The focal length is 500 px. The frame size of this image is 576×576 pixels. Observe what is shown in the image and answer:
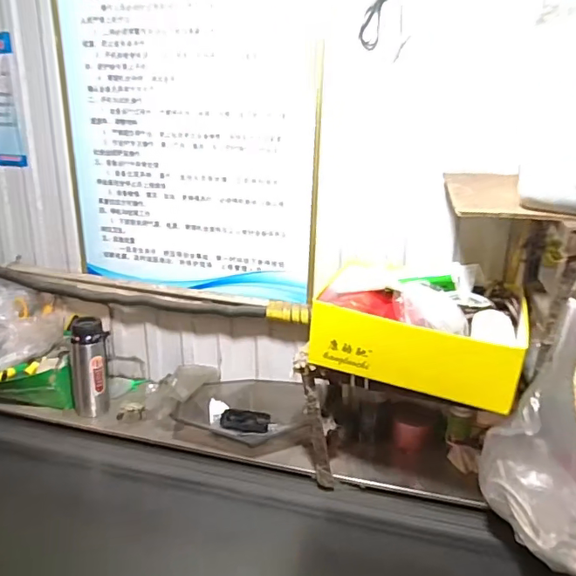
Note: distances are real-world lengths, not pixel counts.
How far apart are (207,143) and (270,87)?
18.4cm

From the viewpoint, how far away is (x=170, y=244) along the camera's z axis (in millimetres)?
1197

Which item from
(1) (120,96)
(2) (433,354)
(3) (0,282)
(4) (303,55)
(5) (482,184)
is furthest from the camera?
(3) (0,282)

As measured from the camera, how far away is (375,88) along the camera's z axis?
39.13 inches

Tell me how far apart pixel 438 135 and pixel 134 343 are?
891mm

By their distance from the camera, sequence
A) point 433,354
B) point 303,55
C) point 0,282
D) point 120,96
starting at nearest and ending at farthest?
point 433,354
point 303,55
point 120,96
point 0,282

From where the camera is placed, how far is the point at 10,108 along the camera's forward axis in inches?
48.41

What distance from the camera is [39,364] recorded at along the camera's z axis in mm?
1252

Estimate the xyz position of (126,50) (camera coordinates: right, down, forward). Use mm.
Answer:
(-350, -513, 1085)

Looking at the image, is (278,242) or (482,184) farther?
(278,242)

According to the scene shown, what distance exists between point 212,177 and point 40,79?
18.78 inches

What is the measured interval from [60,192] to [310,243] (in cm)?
64.6

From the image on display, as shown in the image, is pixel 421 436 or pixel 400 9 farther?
pixel 421 436

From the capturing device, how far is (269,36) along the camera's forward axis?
3.285 feet

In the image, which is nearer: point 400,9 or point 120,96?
point 400,9

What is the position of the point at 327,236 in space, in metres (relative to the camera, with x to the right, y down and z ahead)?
(0.088, -0.113, 1.113)

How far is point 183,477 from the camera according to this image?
1.03 m

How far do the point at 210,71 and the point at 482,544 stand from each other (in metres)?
1.05

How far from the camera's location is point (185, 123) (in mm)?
1097

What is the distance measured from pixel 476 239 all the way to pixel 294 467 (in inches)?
23.96

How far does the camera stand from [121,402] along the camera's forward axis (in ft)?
3.94

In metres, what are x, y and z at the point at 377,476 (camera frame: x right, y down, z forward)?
(0.184, 0.389, 1.034)

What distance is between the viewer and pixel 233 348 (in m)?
1.26
